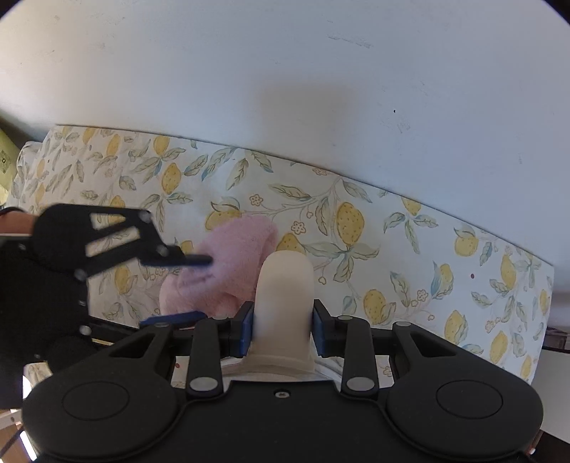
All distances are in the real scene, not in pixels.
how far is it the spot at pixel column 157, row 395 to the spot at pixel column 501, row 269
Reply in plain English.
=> In the real scene, the spot at pixel column 157, row 395 and the spot at pixel column 501, row 269 are separated by 38.3 centimetres, point to point.
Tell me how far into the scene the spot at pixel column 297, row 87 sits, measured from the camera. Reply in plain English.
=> The range from the camera to the spot at pixel column 297, row 87 is 18.1 centimetres.
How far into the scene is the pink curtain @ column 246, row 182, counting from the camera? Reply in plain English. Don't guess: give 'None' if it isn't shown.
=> None
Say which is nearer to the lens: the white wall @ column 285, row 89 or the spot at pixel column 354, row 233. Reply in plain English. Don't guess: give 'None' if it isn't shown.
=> Looking at the white wall @ column 285, row 89 and the spot at pixel column 354, row 233, what sits nearer the lens is the white wall @ column 285, row 89.
